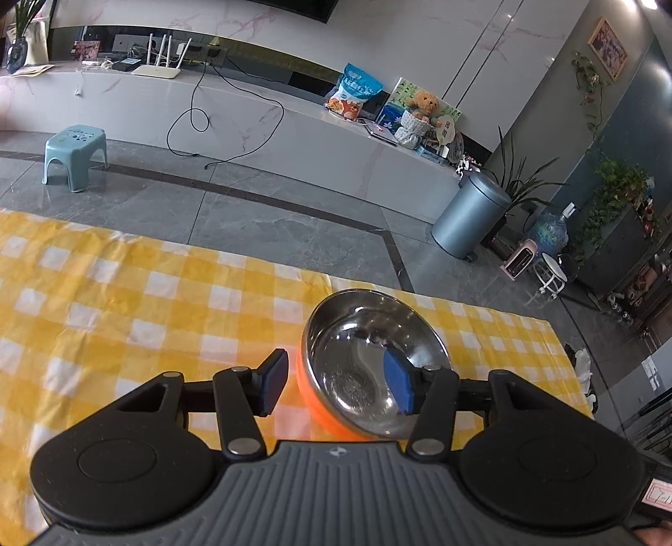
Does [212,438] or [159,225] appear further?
[159,225]

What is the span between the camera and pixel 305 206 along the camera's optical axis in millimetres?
1215

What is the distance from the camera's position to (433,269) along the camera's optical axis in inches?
51.55

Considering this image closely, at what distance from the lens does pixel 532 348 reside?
1.488 feet

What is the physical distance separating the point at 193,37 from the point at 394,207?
1269 mm

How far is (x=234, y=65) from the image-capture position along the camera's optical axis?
1.102 meters

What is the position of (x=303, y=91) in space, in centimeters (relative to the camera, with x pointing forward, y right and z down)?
(125.8, -15.8, -87.6)

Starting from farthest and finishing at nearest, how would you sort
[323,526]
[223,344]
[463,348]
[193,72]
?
[193,72], [463,348], [223,344], [323,526]

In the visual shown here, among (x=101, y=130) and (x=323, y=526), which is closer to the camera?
(x=323, y=526)

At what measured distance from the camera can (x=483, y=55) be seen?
1.144 m

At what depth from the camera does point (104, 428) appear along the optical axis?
0.176 ft

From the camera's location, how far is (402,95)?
1286 millimetres

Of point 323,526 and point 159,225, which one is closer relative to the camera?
point 323,526

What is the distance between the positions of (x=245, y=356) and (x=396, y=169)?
1.286 metres

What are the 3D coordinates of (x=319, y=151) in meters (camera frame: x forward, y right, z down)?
(1.228, -0.074, -0.540)

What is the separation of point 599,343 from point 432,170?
2.018 m

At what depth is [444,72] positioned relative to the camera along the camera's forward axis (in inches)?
47.98

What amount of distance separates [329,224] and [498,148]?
119.4 centimetres

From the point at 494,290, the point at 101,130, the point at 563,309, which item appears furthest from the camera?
the point at 563,309

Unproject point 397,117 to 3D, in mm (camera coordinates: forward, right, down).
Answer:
(1362, 296, -795)

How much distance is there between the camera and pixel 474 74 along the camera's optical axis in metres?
1.226

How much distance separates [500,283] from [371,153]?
3.167ft

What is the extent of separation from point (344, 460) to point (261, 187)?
1.224m
